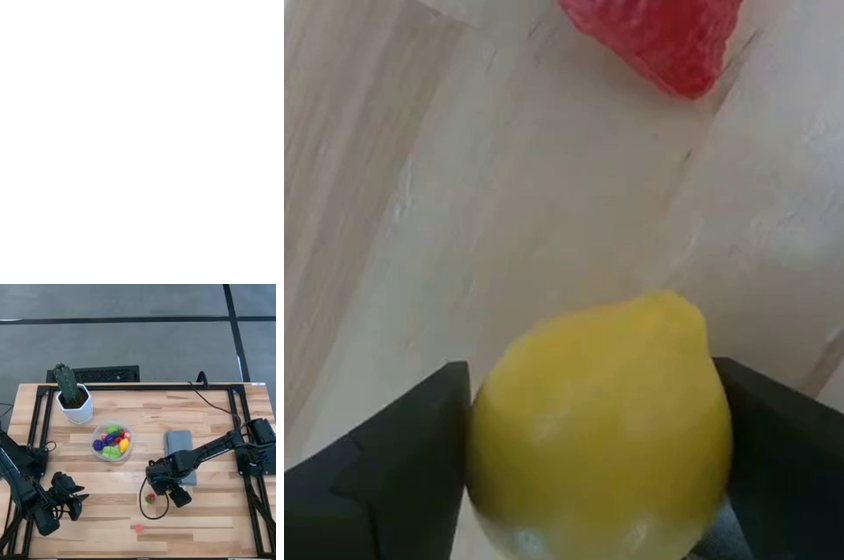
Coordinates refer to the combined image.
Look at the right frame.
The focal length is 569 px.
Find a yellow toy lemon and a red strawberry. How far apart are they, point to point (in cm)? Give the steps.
Yellow toy lemon: pixel (599, 438), depth ~ 8.1 cm
Red strawberry: pixel (659, 18), depth ~ 8.8 cm
Gap in the image plane ~ 6.4 cm
Depth gap = 8.8 - 8.1 = 0.7 cm
Distance = sqrt(gap in the image plane**2 + depth gap**2) = sqrt(6.4**2 + 0.7**2) = 6.4 cm
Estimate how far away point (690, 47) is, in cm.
9.1
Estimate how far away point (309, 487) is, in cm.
6.0
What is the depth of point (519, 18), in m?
0.111
